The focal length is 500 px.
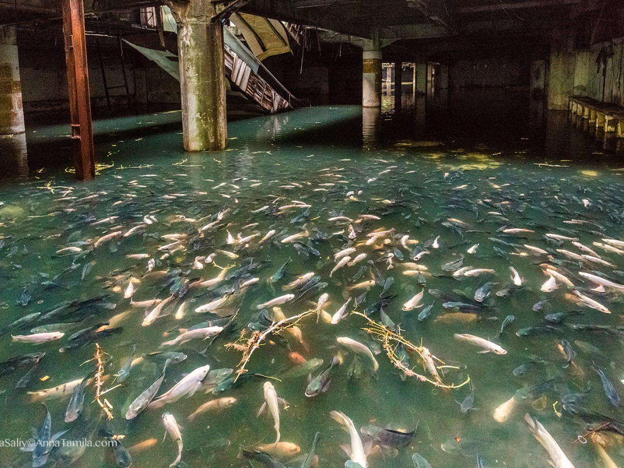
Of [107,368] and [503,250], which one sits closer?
[107,368]

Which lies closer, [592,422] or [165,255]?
[592,422]

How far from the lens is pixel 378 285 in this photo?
502cm

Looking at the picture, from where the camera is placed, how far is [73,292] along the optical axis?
16.0 feet

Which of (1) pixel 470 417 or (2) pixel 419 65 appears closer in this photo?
(1) pixel 470 417

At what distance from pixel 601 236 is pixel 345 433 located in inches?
191

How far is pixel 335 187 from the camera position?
941 cm

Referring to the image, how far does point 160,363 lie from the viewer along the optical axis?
12.0ft

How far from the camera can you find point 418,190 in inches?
356

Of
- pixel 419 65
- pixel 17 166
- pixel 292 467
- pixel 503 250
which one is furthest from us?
pixel 419 65

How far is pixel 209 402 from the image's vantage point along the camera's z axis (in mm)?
3241

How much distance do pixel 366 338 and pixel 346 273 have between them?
1376mm

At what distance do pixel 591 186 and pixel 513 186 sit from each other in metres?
1.34

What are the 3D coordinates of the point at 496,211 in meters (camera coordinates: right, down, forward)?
(2.80, -0.34, 7.53)

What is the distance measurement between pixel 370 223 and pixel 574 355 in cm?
372

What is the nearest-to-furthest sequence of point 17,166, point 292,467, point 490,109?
point 292,467 < point 17,166 < point 490,109

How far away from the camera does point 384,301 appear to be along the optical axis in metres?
4.58

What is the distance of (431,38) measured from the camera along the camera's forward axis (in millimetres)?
28801

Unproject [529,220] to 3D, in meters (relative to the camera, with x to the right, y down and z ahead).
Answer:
(3.08, -0.19, 7.02)

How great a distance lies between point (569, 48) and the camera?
2449 centimetres

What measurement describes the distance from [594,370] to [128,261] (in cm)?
467

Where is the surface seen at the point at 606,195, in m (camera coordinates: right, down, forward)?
(4.93, -0.64, 8.28)

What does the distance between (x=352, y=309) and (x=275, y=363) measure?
1.06 meters
